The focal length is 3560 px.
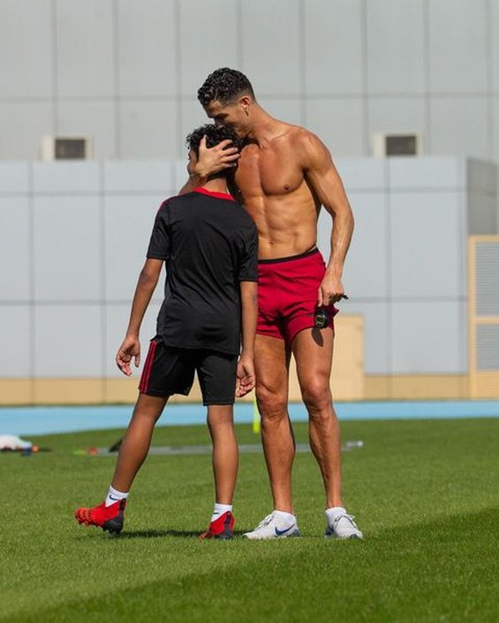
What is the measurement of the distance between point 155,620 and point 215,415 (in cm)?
558

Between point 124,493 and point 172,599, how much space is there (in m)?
4.76

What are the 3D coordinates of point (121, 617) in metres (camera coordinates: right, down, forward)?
(-0.45, 1.07, 12.50)

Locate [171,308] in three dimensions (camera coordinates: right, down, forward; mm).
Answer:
(-390, -16, 17859)

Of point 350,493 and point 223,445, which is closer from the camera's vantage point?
point 223,445

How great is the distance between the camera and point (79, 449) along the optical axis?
40344 mm

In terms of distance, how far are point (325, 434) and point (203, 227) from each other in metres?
1.33

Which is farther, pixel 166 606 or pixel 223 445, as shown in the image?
pixel 223 445

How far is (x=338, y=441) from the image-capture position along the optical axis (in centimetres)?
1844

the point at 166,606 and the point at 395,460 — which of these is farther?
the point at 395,460

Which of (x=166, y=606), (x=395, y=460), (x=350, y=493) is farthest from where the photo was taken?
(x=395, y=460)

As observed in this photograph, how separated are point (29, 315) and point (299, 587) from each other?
214 feet

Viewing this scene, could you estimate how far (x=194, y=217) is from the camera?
1781 cm

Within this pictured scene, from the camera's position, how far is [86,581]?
14539mm

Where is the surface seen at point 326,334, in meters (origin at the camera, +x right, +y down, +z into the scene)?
(0.39, 0.12, 18.28)

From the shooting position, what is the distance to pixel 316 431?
18406 mm

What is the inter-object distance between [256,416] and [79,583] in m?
32.3

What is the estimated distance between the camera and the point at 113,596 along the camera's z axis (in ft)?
44.2

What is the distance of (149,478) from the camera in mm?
29187

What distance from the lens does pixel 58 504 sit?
933 inches

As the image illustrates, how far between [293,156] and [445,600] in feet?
17.8

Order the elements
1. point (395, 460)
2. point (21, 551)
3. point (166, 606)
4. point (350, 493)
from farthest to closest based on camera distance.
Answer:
1. point (395, 460)
2. point (350, 493)
3. point (21, 551)
4. point (166, 606)

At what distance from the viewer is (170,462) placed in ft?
111
